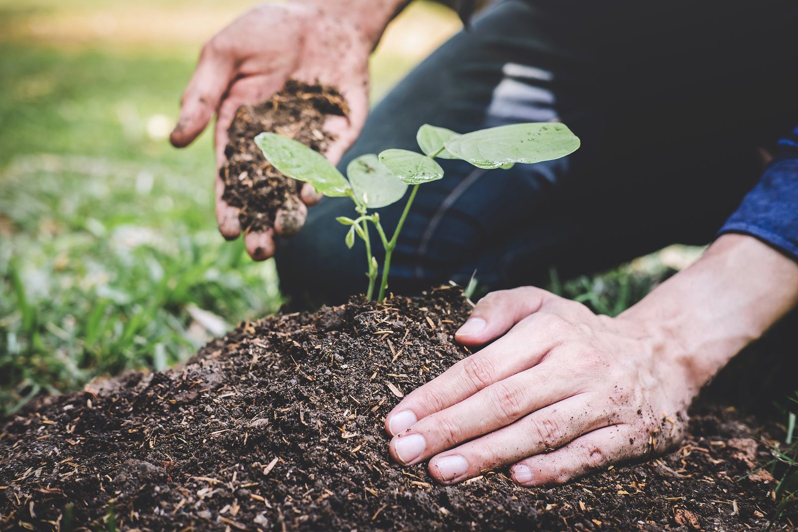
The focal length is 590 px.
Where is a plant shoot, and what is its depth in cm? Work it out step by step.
Position in the image: (410, 172)
Edges: (286, 175), (578, 139)
Size in the image = √((578 − 286)² + (175 − 139)²) = 294 px
Real size ≈ 17.0 cm
Distance = focal length × real size ÷ size in the image = 590 × 17.0 ÷ 294 = 34.1 cm
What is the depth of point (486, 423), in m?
0.316
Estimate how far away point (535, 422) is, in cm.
32.1
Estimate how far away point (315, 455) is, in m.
0.305
